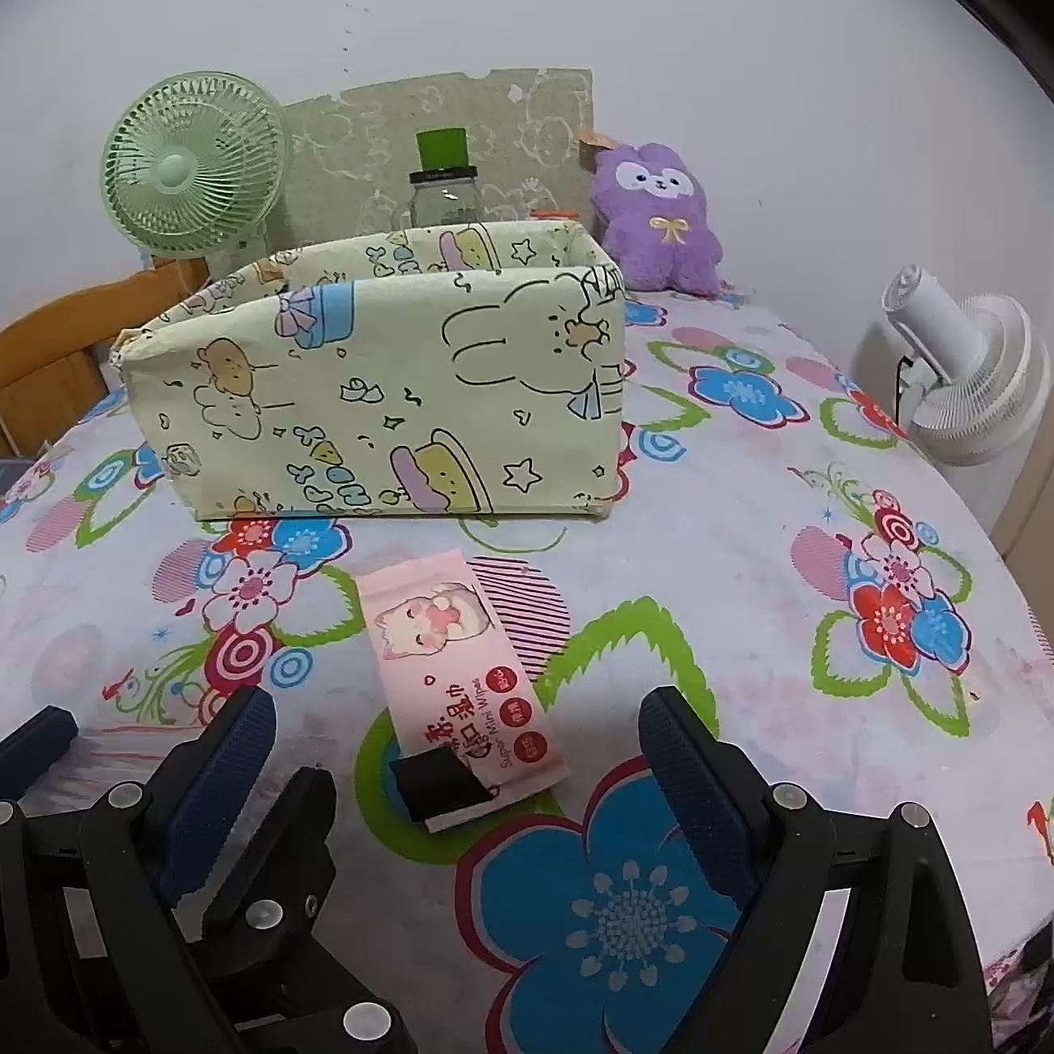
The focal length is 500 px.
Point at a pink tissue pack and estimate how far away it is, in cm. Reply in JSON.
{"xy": [452, 674], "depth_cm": 13.9}
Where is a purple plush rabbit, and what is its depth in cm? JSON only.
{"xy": [651, 203], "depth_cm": 40.3}
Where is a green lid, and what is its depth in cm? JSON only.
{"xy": [443, 147], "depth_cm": 38.3}
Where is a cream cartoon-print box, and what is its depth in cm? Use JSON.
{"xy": [443, 371], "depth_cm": 15.3}
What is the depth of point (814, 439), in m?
0.223
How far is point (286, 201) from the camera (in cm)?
52.9
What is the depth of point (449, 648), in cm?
14.5
